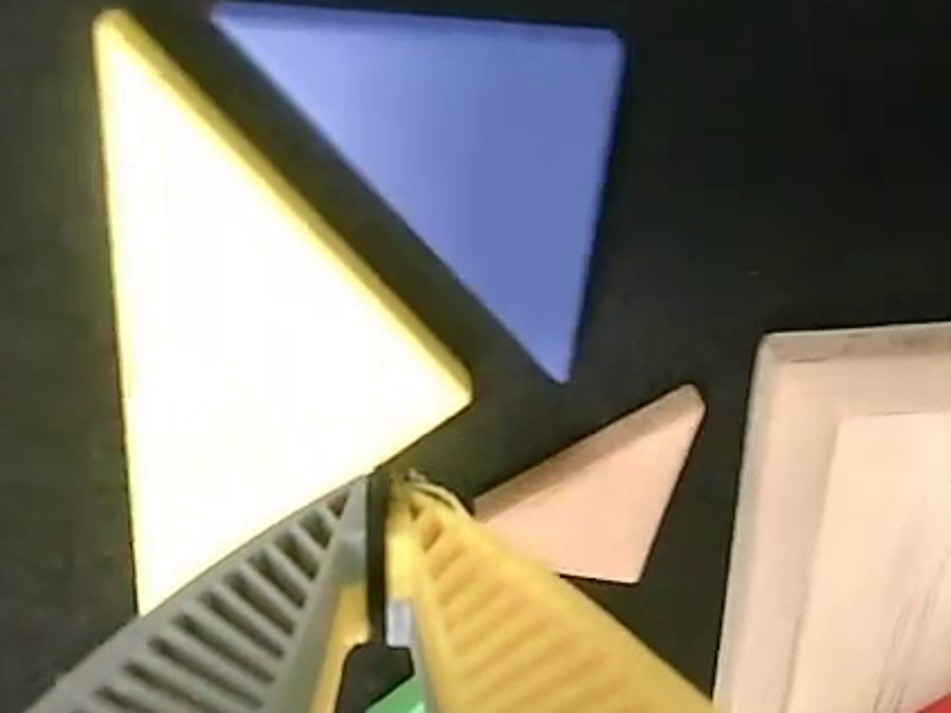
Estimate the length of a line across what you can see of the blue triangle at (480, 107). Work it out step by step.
True span ≈ 2.9 cm
Endpoints: (385, 199), (564, 28)
Span in the image = sqrt((564 - 385)^2 + (199 - 28)^2) = 248 px
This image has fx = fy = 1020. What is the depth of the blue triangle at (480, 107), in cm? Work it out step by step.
Depth = focal length * true span / span in the image = 1020 * 2.9 / 248 = 11.9 cm
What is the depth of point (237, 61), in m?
0.126
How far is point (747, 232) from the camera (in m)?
0.135
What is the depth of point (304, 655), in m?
0.098
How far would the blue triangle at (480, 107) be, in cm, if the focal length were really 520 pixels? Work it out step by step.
Depth = focal length * true span / span in the image = 520 * 2.9 / 248 = 6.1 cm
